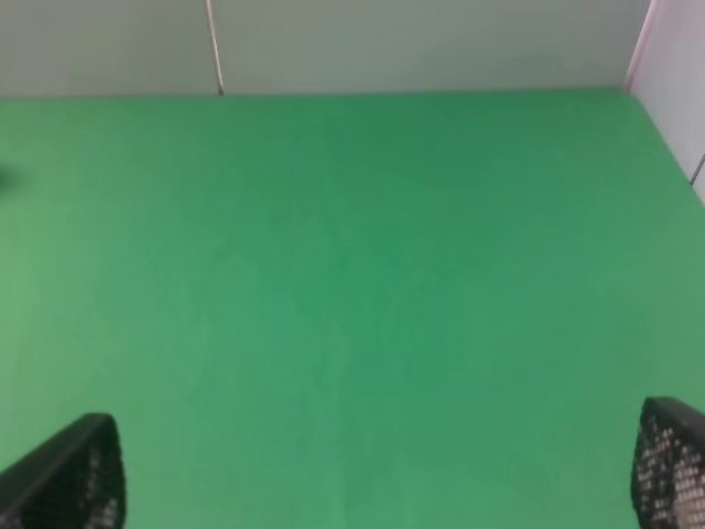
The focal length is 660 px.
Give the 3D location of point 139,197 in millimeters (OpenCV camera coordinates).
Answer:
(-174, -60, 550)

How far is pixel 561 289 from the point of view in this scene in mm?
474

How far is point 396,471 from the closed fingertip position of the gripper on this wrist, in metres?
0.27

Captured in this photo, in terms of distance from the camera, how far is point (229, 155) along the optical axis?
59.0cm

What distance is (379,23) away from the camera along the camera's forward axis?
604 mm

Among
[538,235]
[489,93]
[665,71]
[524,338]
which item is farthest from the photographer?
[489,93]

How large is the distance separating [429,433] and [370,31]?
0.38 m

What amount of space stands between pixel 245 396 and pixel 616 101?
464 millimetres

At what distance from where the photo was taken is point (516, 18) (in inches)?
23.80

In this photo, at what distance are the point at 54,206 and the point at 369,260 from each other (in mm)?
263

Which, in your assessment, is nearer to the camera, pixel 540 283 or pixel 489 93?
pixel 540 283

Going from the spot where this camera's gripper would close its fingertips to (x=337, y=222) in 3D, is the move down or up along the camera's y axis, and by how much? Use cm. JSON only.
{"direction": "up", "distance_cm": 6.9}

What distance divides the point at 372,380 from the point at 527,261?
6.25 inches

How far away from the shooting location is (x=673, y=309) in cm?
46.1

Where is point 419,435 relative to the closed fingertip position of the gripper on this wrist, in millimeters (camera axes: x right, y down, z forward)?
(36, 66, 270)

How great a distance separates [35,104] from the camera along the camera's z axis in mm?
649

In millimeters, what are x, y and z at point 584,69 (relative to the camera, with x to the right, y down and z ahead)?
(225, -193, 645)

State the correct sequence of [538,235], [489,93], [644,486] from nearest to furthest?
[644,486]
[538,235]
[489,93]

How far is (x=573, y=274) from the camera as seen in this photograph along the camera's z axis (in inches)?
19.04

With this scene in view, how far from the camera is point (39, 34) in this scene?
0.60 metres

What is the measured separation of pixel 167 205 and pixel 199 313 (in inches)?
4.91

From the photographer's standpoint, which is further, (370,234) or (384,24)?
(384,24)

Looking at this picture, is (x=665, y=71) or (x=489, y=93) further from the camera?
(x=489, y=93)

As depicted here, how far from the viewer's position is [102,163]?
58.3 cm

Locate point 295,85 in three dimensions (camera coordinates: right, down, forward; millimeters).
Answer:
(-53, -180, 646)

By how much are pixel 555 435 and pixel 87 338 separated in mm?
305

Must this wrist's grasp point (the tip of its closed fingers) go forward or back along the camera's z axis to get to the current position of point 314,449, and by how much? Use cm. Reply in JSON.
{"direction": "forward", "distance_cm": 26.5}
